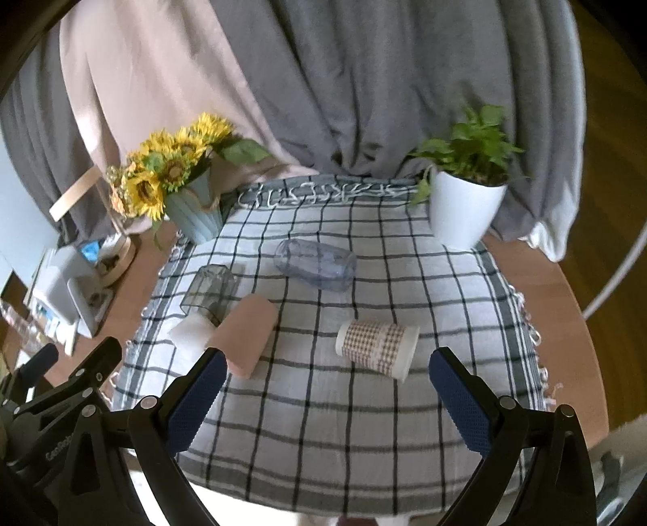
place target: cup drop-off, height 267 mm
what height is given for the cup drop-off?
the height given for the cup drop-off is 267 mm.
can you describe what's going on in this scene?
a wooden table is covered with a black and white checked cloth, and several cups are lying on their sides on it. there are yellow flowers and a potted green plant near the back, with grey and pink curtains behind them. black robot grippers reach in from the bottom corners.
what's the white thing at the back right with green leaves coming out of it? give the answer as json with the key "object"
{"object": "plant pot"}
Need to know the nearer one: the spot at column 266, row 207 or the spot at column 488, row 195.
spot at column 488, row 195
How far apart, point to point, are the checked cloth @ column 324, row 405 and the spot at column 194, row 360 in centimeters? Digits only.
18.7
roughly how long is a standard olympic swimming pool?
50 metres
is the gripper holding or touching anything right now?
no, the grippers are open and aren't holding anything.
